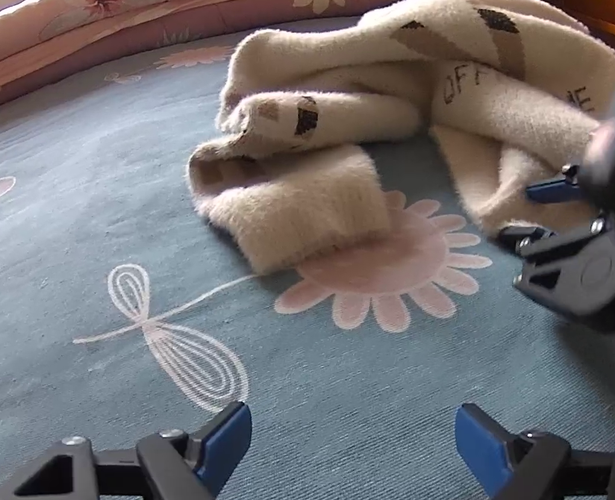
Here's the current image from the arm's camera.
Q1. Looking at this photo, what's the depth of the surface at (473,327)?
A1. 22.4 centimetres

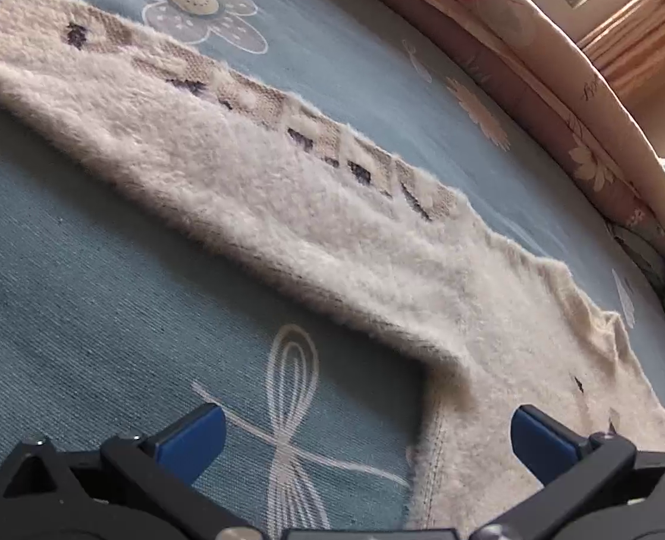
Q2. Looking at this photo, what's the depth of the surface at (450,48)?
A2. 75.9 centimetres

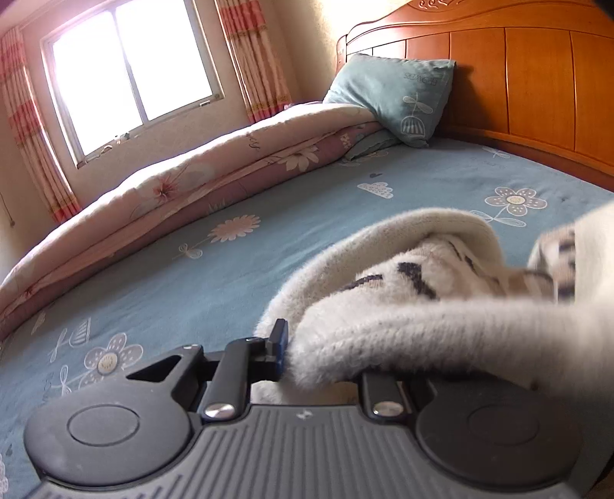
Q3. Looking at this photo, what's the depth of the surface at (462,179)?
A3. 67.3 centimetres

